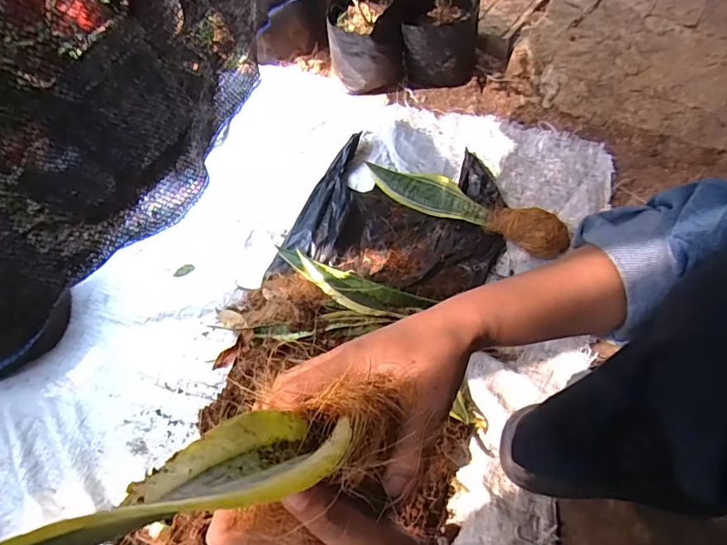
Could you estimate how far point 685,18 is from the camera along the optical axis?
0.989 meters

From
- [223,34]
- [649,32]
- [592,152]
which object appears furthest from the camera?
[649,32]

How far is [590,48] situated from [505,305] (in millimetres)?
895

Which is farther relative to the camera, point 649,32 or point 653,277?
point 649,32

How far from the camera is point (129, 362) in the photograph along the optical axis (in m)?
0.726

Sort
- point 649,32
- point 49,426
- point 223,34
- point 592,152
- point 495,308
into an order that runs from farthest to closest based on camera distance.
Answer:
point 649,32 > point 592,152 > point 49,426 > point 223,34 > point 495,308

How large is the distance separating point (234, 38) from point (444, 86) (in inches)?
21.47

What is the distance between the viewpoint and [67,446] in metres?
0.665

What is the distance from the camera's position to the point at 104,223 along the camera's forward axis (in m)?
0.469

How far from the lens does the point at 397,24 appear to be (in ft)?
3.035

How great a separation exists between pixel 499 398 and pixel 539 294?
408 mm

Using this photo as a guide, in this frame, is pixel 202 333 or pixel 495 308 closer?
pixel 495 308

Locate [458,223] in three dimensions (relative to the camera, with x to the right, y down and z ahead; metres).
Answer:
(0.166, -0.087, 0.813)

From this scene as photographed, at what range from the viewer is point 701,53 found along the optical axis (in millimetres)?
939

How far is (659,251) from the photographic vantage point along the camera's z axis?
13.74 inches

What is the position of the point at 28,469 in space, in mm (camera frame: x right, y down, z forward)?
(-458, 268, 649)

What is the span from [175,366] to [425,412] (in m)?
0.565

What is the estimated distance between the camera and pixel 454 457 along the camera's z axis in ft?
2.137

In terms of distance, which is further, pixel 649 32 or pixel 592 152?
pixel 649 32

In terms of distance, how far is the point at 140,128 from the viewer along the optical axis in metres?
0.449

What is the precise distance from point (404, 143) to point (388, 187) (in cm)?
11.8

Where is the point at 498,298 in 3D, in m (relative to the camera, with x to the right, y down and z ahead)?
(0.093, 0.017, 0.324)

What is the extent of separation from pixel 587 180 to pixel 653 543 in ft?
1.864
